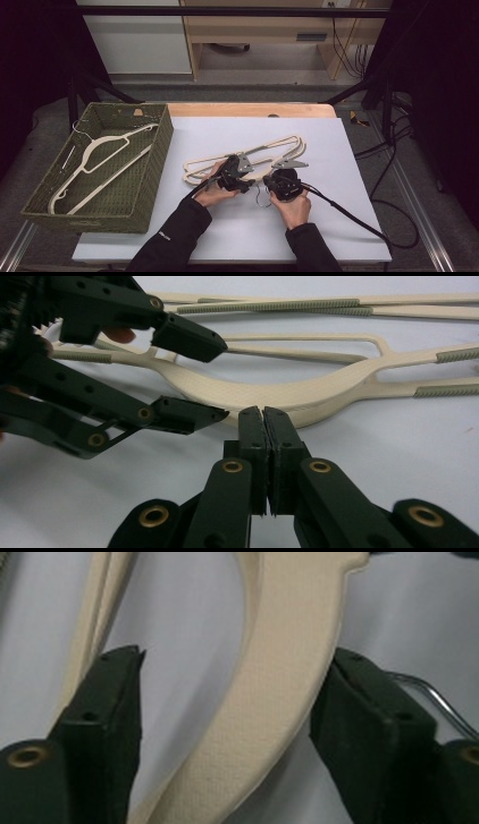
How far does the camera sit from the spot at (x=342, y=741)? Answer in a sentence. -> The distance from the camera to the spot at (x=342, y=741) comes out to 8.6cm.
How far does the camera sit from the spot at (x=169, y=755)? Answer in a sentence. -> The distance from the camera to the spot at (x=169, y=755) comes out to 12.7cm.
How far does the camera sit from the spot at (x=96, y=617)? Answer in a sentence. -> The distance from the camera to the spot at (x=96, y=617) comes out to 14.5cm.
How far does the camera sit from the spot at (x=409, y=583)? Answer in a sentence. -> The distance from the camera to the spot at (x=409, y=583) comes out to 13.9cm.
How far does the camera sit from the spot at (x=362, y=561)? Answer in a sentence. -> The distance from the camera to the spot at (x=362, y=561) comes out to 9.9cm.
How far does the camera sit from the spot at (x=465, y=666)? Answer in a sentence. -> The distance from the camera to the spot at (x=465, y=666) comes out to 12.9cm.
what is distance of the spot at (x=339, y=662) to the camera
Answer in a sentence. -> Seen from the camera, the spot at (x=339, y=662) lies at a depth of 9.0cm.
